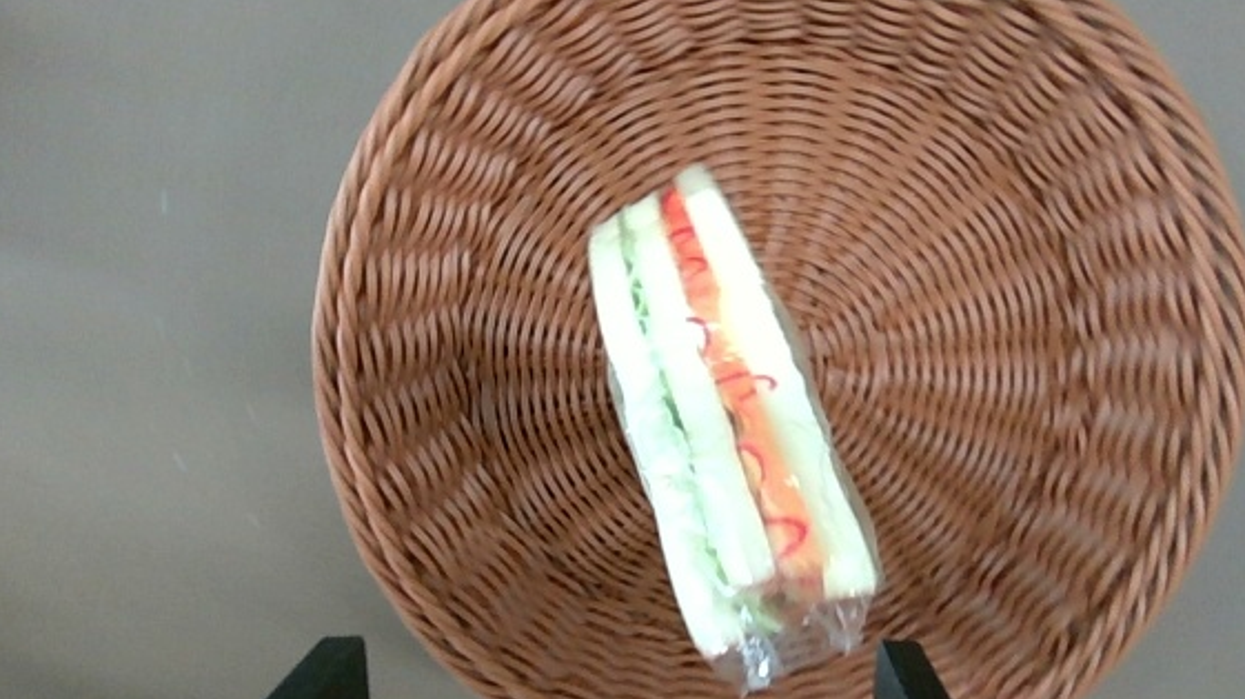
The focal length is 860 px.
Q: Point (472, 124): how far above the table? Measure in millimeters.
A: 34 millimeters
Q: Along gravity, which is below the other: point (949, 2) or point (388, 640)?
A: point (388, 640)
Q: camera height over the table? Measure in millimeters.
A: 322 millimeters
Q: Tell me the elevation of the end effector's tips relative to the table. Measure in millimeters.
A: 169 millimeters
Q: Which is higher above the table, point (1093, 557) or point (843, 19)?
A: point (1093, 557)
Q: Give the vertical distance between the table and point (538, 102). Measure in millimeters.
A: 23 millimeters
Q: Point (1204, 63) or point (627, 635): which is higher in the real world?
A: point (627, 635)
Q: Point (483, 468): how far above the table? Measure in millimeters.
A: 19 millimeters
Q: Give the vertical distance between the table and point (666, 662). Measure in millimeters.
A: 27 millimeters
